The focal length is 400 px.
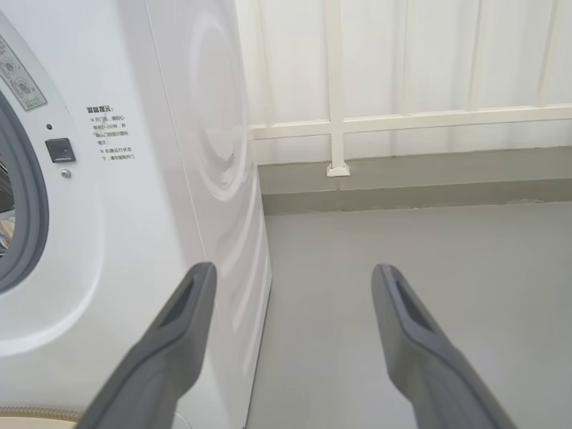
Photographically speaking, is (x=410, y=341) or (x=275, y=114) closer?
(x=410, y=341)

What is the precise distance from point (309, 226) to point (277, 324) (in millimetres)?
426

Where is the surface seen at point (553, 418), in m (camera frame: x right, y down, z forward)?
(0.397, 0.302, 0.559)

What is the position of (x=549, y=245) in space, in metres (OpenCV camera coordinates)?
(0.639, 0.075, 0.955)

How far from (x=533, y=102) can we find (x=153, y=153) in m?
1.243

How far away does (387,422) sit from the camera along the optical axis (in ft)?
1.907

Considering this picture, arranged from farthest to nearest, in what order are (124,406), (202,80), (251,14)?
(251,14) → (202,80) → (124,406)

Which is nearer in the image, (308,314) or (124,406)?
(124,406)

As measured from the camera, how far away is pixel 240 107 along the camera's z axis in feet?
2.261

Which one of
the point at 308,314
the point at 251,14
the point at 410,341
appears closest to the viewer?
the point at 410,341

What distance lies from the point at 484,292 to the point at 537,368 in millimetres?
206

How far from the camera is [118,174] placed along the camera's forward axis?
13.74 inches

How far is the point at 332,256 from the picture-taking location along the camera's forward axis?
39.53 inches

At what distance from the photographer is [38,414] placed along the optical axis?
488mm

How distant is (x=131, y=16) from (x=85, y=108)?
0.081 m

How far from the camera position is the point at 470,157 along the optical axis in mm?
1314

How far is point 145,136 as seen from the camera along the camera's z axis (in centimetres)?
33.4

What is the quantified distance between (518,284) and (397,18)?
0.784 metres

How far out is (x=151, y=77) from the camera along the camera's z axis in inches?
13.41

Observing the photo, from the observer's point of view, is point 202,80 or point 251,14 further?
point 251,14

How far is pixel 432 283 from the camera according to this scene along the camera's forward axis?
2.864ft

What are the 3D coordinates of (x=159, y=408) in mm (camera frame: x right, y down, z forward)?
(-22, 34, 66)

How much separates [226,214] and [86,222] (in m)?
0.189
